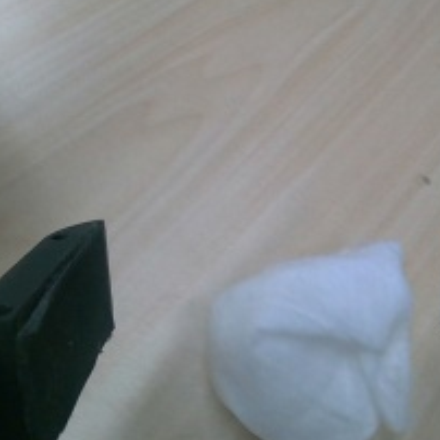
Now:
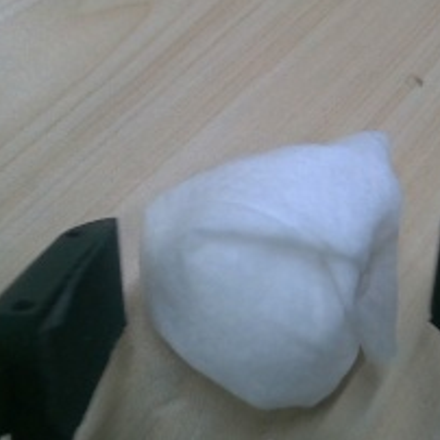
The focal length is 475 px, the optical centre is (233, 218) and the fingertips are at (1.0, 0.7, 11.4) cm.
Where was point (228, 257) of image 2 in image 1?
[281, 350]
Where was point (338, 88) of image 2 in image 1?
[359, 188]
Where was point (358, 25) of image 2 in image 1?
[374, 130]
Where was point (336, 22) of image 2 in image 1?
[356, 128]
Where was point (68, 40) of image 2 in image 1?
[138, 149]
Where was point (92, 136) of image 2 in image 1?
[161, 232]
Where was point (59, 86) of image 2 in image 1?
[132, 189]
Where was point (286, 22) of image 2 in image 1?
[314, 129]
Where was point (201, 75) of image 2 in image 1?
[246, 178]
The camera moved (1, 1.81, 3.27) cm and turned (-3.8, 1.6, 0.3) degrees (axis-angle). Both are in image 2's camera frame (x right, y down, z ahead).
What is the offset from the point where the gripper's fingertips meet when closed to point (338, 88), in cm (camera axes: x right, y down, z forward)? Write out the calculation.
In image 1: (359, 188)
Lens distortion: small
Without the rotation = (359, 188) rotated by (3.8, -1.6, -0.3) degrees = (345, 156)
Disparity in y = 156 − 88 = 68 px
Pixels from centre = 156 − 218 = -62 px
Depth = (focal length × move down − pixels from centre × move ahead) ÷ disparity = (475 × 1.81 − (-62) × 3.27) ÷ 68 = (859.75 − (-202.74)) ÷ 68 = 1062.49 ÷ 68 = 15.6 cm
Right of the camera = (x − centre x) × depth ÷ focal length = (338 − 233) × 15.6 ÷ 475 = 3.4 cm
Down from the camera = (y − centre y) × depth ÷ focal length = (88 − 218) × 15.6 ÷ 475 = -4.3 cm
Offset = (right, down, depth) − fingertips = (3.4, -4.3, 15.6) − (1.0, 0.7, 11.4) = (2.4, -5.0, 4.2) cm
Is that point where the fingertips would close? no
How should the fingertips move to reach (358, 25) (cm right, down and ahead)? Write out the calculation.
In image 1: (374, 130)
Lens distortion: small
Without the rotation = (374, 130) rotated by (3.8, -1.6, -0.3) degrees = (361, 97)
Disparity in y = 97 − 25 = 72 px
Pixels from centre = 97 − 218 = -121 px
Depth = (focal length × move down − pixels from centre × move ahead) ÷ disparity = (475 × 1.81 − (-121) × 3.27) ÷ 72 = (859.75 − (-395.67)) ÷ 72 = 1255.42 ÷ 72 = 17.4 cm
Right of the camera = (x − centre x) × depth ÷ focal length = (358 − 233) × 17.4 ÷ 475 = 4.6 cm
Down from the camera = (y − centre y) × depth ÷ focal length = (25 − 218) × 17.4 ÷ 475 = -7.1 cm
Offset = (right, down, depth) − fingertips = (4.6, -7.1, 17.4) − (1.0, 0.7, 11.4) = (3.6, -7.8, 6.0) cm
Is that point where the fingertips would close? no
